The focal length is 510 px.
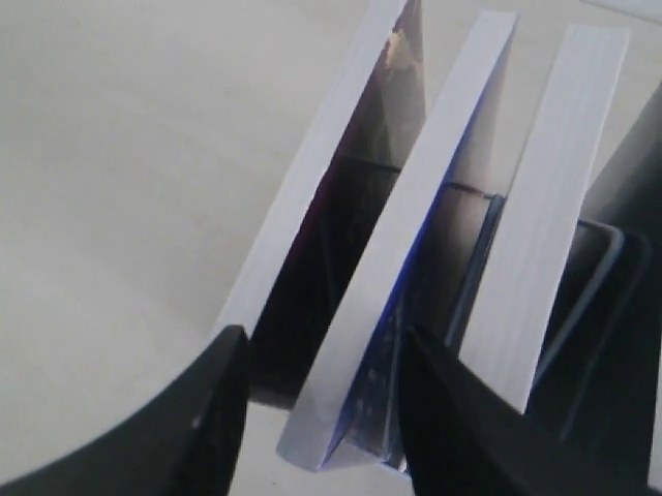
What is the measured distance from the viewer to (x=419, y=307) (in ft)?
0.559

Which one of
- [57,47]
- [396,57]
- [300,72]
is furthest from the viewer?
[57,47]

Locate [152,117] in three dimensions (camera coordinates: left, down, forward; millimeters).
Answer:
(147, -91, 426)

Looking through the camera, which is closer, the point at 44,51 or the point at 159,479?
the point at 159,479

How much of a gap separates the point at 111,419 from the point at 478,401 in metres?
0.316

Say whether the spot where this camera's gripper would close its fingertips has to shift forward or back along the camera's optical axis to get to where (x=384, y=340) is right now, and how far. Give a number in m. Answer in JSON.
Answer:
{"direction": "forward", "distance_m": 0.020}

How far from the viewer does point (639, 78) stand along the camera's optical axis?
0.380 meters

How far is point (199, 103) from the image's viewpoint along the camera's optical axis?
16.74 inches

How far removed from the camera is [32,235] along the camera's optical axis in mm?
398

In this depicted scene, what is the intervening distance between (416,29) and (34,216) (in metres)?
0.348

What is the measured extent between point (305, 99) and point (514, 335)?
0.326m

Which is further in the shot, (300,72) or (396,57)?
(300,72)

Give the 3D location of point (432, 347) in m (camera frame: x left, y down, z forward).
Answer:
(-0.021, 0.025, 0.105)

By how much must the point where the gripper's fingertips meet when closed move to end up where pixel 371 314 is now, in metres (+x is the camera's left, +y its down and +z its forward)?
(-0.011, -0.009, 0.010)

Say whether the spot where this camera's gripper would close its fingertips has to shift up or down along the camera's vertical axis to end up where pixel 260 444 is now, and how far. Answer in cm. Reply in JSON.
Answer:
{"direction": "down", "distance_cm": 10.3}

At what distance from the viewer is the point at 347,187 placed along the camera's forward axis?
6.63 inches

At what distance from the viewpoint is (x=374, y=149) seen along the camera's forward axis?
0.183m

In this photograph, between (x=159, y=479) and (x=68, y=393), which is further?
(x=68, y=393)

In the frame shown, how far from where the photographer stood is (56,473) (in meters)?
0.061

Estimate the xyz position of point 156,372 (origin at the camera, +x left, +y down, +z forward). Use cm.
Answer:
(11.5, 9.8, 34.4)

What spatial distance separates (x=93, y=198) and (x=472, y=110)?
0.340 m

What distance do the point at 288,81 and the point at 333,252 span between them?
0.284 m

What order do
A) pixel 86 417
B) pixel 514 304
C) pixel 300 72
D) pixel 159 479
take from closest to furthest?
pixel 159 479 → pixel 514 304 → pixel 86 417 → pixel 300 72

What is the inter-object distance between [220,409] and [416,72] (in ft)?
0.506

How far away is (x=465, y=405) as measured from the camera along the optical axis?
0.274 feet

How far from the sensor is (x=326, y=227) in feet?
0.528

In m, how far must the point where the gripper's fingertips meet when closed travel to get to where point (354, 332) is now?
0.012
